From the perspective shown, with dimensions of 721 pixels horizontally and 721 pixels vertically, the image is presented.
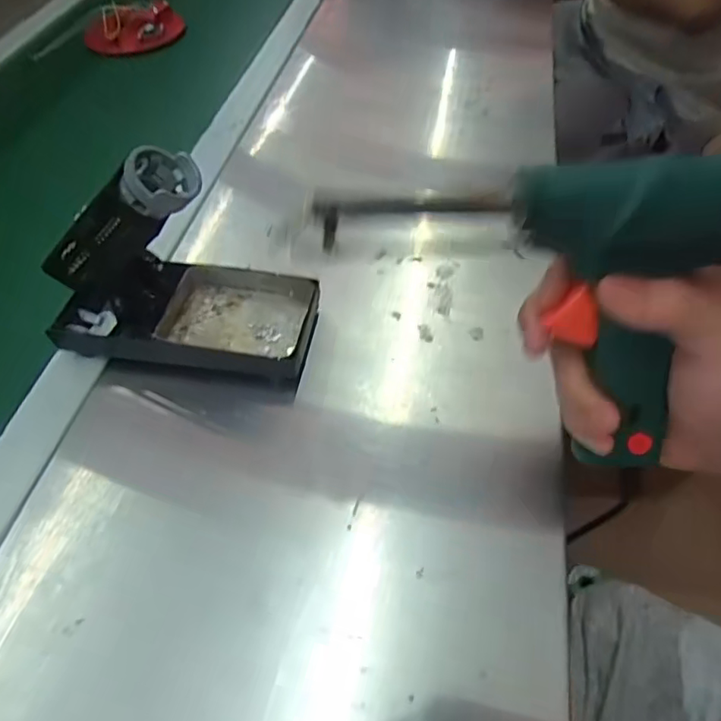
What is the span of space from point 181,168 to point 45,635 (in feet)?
0.809

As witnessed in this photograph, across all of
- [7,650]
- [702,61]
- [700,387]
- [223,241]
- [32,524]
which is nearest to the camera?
[700,387]

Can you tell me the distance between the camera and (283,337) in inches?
14.67

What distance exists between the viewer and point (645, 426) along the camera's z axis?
264 mm

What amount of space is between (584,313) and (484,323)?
142 millimetres

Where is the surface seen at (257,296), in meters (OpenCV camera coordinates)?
(-0.073, -0.045, 0.395)

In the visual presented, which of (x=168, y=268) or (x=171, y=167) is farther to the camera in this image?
(x=168, y=268)

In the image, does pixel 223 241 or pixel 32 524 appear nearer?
pixel 32 524

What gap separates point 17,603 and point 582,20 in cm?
119.1

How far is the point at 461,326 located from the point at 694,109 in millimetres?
724

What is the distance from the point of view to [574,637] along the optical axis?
1.252ft

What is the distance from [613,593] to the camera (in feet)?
1.302

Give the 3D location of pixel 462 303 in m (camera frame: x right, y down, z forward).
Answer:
(0.073, -0.040, 0.398)

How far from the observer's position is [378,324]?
0.392 metres

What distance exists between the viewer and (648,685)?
34.6 cm

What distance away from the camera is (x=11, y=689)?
0.848ft

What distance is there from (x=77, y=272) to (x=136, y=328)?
4.9cm

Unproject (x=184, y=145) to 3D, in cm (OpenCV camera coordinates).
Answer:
(-36.2, -44.1, 114.4)

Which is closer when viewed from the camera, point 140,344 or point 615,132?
point 140,344

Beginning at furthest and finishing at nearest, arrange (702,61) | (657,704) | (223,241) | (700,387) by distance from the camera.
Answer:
(702,61), (223,241), (657,704), (700,387)

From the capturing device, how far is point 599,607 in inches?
15.29

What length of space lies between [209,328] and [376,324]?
0.114 metres

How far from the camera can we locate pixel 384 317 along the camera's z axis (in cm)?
39.3
